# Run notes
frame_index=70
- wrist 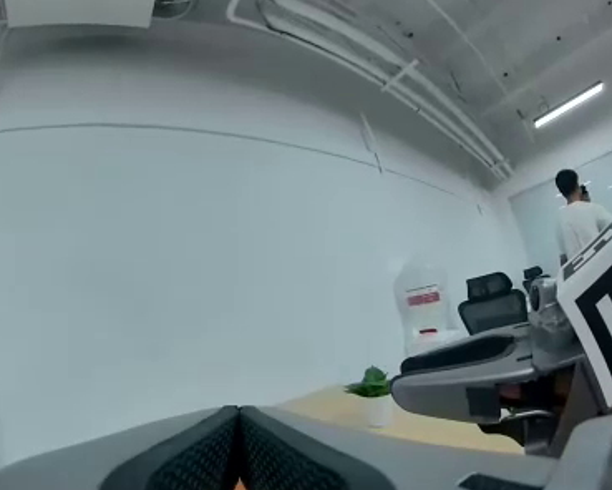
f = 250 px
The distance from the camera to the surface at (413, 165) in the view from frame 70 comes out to 255 cm.
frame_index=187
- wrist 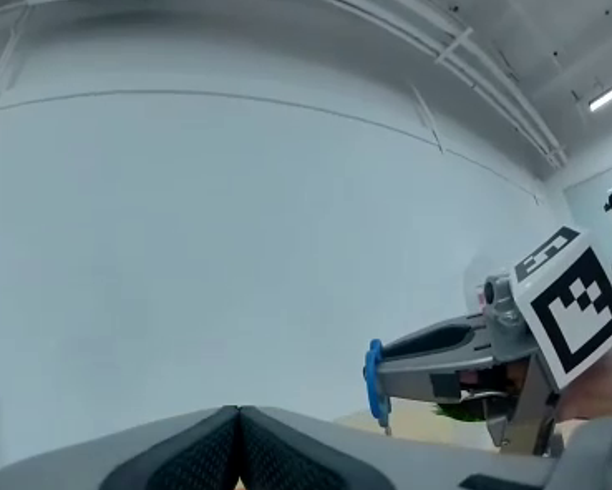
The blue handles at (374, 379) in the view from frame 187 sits 19 cm from the camera.
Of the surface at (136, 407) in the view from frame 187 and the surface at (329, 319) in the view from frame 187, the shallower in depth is the surface at (136, 407) in the view from frame 187.
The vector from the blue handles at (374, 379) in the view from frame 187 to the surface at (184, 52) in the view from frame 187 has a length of 150 cm.
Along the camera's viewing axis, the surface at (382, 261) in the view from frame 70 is 163 cm out.
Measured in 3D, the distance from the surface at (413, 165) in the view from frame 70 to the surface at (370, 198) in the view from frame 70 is 109 cm.
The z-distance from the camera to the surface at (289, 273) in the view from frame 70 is 116 cm.
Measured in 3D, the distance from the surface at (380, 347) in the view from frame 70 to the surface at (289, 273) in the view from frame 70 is 70 cm.
